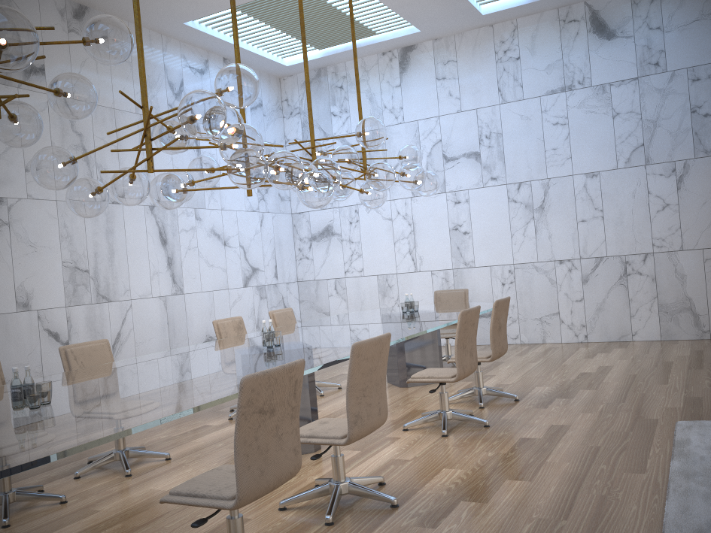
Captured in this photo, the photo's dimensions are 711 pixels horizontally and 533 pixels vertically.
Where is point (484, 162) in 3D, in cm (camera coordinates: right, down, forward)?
(203, -164, 1053)

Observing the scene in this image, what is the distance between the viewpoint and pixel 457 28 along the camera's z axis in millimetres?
10437

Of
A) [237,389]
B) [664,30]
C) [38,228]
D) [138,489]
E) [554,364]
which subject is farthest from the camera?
[664,30]

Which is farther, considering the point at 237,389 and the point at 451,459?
the point at 451,459

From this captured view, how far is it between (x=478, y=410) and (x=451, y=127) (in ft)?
19.2

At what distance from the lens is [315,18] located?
980 centimetres

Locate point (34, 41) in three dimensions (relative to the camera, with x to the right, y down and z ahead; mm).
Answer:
(-1387, -971, 2890)

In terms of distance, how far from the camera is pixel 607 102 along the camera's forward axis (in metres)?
9.65

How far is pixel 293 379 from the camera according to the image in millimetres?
3135

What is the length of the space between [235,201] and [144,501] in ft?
22.8

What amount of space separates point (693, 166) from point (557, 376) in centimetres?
392

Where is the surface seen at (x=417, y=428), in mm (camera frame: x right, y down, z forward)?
(530, 1379, 5654)

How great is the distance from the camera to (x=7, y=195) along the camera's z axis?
286 inches

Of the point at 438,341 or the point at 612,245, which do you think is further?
the point at 612,245

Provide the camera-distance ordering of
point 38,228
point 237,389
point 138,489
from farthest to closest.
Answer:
point 38,228, point 138,489, point 237,389

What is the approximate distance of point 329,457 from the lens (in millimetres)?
5028

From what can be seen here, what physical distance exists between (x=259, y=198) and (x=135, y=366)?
6.81 metres

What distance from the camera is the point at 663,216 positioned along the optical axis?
9.36 metres

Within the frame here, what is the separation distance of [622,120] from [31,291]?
26.5ft

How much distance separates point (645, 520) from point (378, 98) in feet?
29.7

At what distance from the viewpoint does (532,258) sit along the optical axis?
33.6 feet

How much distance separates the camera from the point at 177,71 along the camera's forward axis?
9838mm

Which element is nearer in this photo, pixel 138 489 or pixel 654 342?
pixel 138 489
